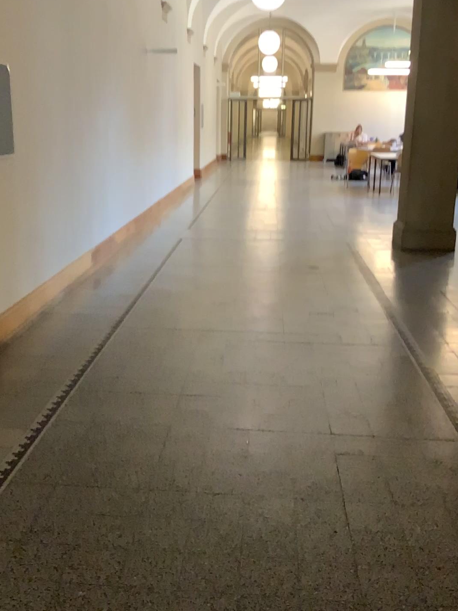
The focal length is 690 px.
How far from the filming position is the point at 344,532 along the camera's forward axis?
2661 mm

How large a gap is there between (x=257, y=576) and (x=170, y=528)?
42 cm

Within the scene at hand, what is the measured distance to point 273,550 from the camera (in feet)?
8.30

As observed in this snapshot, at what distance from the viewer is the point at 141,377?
13.6ft

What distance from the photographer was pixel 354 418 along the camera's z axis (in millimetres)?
3657

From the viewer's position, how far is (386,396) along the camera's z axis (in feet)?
13.0

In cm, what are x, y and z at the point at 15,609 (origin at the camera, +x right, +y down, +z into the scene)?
(-68, 96, 220)

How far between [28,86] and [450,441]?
3.66 metres

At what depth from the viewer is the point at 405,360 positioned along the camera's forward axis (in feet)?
14.8

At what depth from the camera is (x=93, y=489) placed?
114 inches

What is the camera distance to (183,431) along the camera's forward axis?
347 centimetres

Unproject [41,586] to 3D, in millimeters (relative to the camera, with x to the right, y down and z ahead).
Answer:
(-624, 933, 2307)

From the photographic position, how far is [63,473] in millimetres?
3027

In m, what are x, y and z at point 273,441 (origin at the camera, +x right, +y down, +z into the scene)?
(0.22, 0.66, 3.39)
